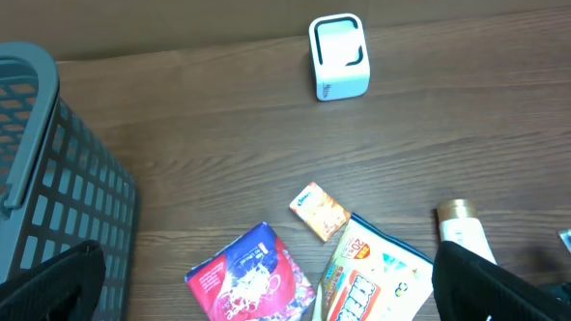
Please say if the red packet located at <252, 282> is on the left or right of the tool. Write "not visible" for anything that's not in the picture.
Answer: Left
Give the pixel coordinates of a small orange packet. Write "not visible" for anything that's not in the picture.
Answer: <320, 210>
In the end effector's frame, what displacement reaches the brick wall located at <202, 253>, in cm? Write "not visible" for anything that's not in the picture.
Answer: not visible
